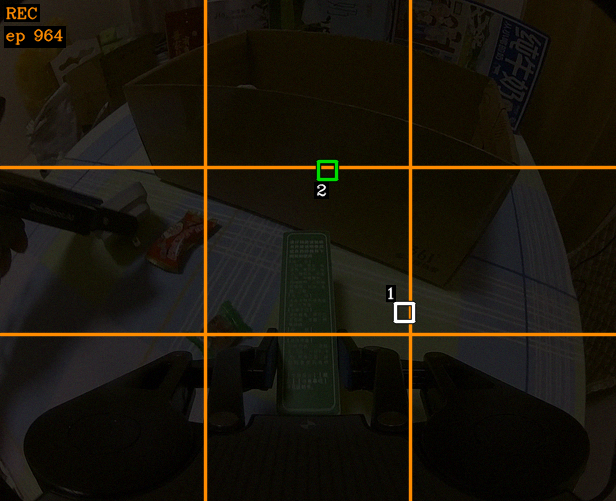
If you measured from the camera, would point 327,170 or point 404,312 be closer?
Point 327,170

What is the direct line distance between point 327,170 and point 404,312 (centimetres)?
12.3 centimeters

